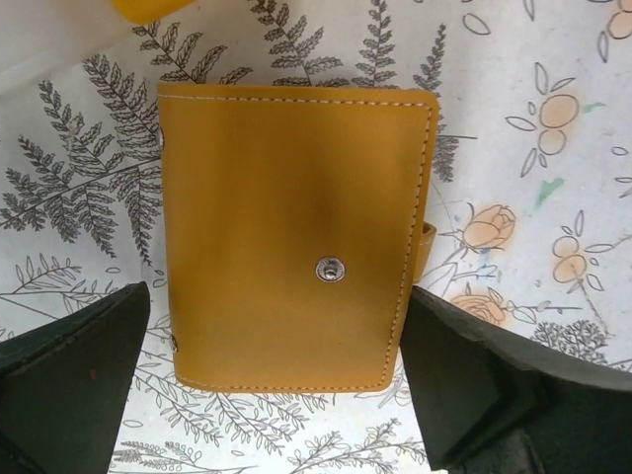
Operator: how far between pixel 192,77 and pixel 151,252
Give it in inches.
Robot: 2.4 in
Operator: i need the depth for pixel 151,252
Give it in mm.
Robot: 146 mm
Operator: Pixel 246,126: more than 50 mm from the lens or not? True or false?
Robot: true
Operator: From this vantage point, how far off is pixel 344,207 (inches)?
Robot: 4.8 in
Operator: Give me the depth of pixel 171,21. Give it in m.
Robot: 0.122 m
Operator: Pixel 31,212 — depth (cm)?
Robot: 13.5 cm
